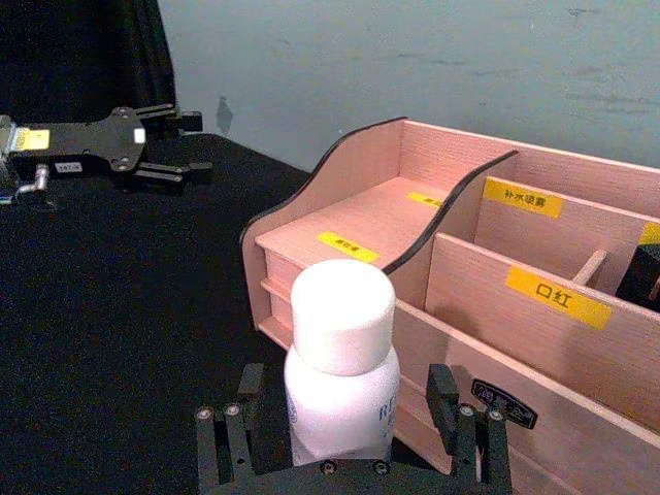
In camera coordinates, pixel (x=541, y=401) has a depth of 0.170 m.
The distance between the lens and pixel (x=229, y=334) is 0.327 m.
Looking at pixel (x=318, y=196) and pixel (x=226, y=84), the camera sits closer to pixel (x=318, y=196).
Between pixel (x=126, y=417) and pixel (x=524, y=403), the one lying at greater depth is pixel (x=126, y=417).
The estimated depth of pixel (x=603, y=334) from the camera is 0.196 m.
